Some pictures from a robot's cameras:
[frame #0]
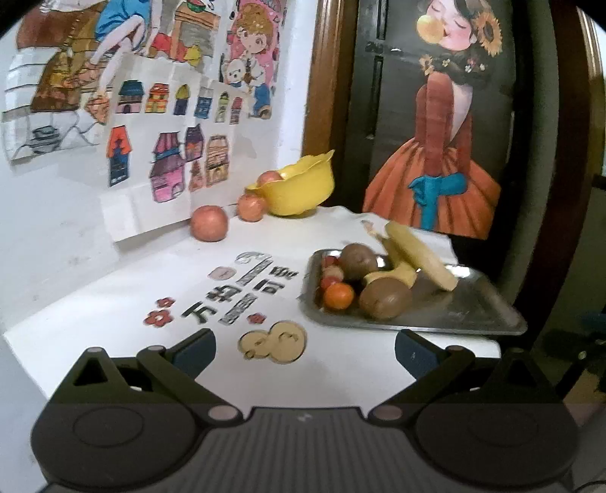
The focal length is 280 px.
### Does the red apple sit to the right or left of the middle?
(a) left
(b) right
a

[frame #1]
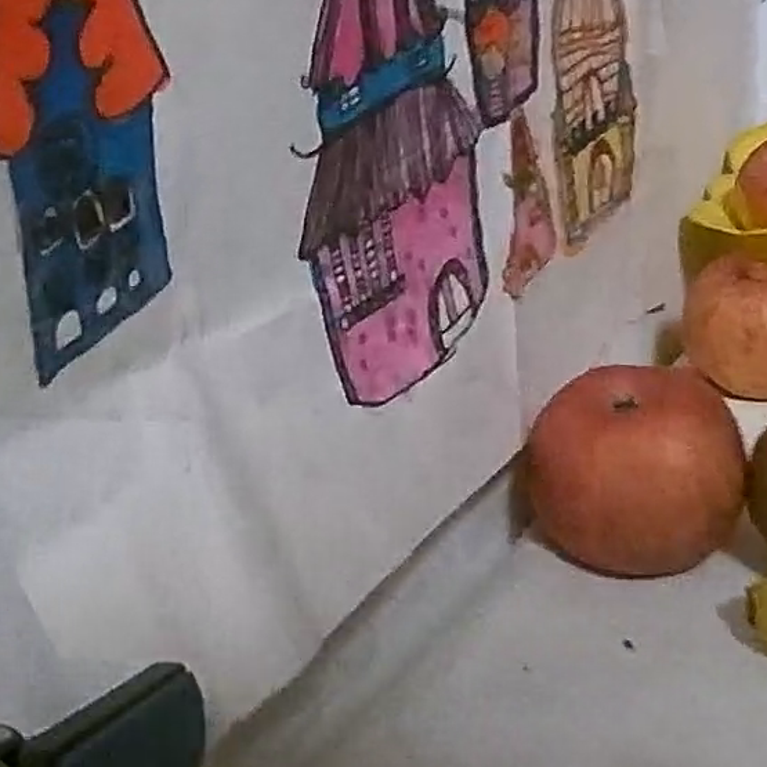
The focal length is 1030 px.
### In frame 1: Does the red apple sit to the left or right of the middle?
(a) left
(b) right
b

